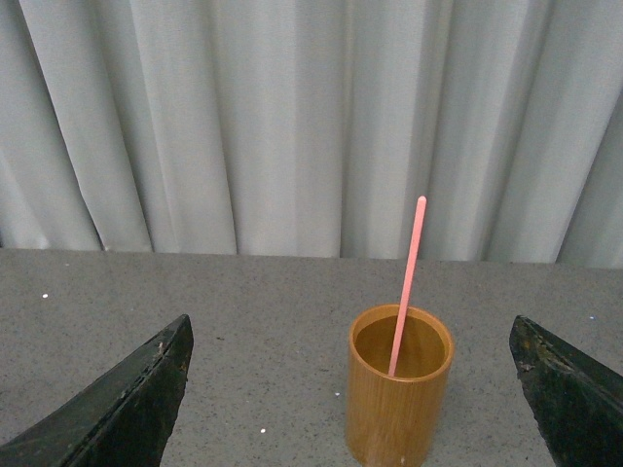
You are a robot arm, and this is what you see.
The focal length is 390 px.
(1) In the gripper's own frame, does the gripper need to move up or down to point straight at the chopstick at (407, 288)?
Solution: The gripper should go down.
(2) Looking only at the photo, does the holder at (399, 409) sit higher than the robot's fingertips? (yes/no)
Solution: No.
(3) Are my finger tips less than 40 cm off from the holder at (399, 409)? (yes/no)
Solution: yes
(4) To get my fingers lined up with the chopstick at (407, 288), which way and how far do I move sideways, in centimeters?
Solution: Probably 6.8 cm to the right.
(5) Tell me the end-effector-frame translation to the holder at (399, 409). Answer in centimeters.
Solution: The gripper should go 5.6 cm to the right, 18.2 cm down and 10.8 cm forward.
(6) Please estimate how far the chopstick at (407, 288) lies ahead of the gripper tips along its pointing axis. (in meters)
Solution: 0.174 m along the approach axis.
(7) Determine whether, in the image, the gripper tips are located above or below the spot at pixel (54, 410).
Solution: The gripper tips appear above the spot at pixel (54, 410) in the image.
